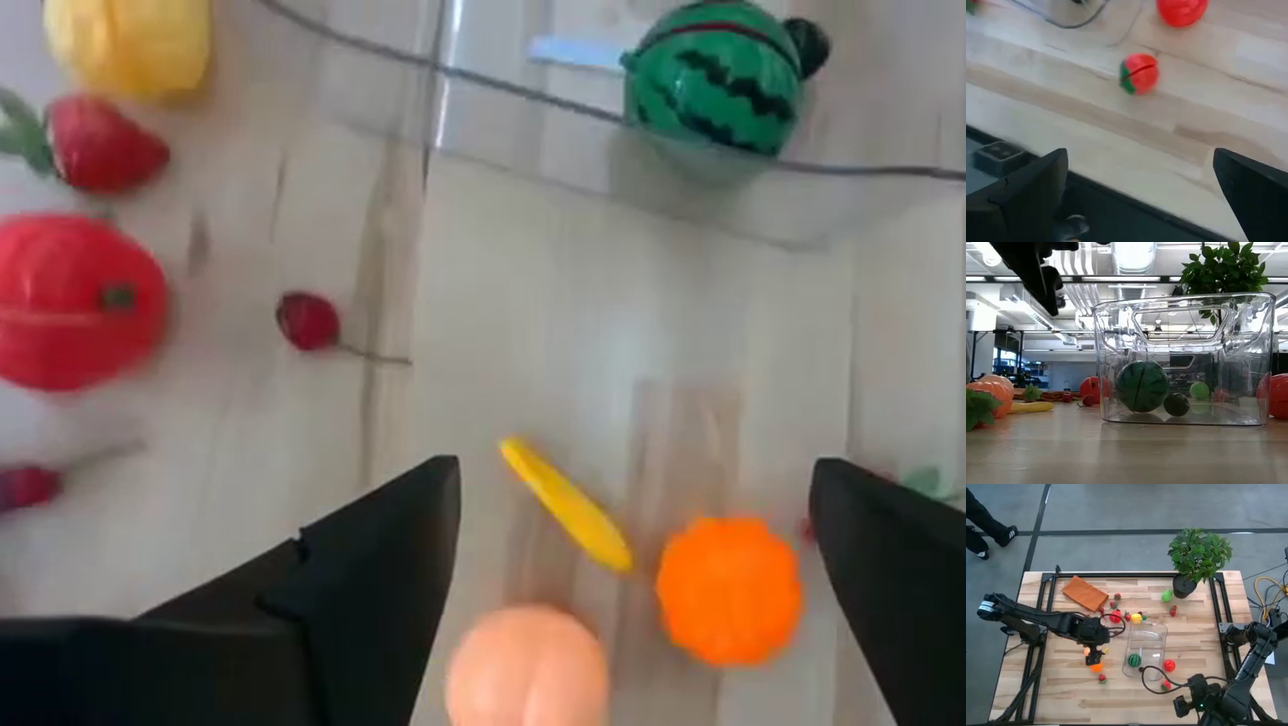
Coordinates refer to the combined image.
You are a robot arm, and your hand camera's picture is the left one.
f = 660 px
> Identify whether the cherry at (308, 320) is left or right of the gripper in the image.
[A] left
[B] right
[A]
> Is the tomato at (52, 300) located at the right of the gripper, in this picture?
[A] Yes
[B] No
[B]
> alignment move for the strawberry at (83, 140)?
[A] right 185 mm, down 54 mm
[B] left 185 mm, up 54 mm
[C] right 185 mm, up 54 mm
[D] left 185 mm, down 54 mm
[B]
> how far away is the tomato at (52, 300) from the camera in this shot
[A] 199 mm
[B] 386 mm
[A]
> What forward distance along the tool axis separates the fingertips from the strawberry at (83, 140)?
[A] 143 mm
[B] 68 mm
[A]
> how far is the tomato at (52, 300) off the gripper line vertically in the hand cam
Up 8 mm.
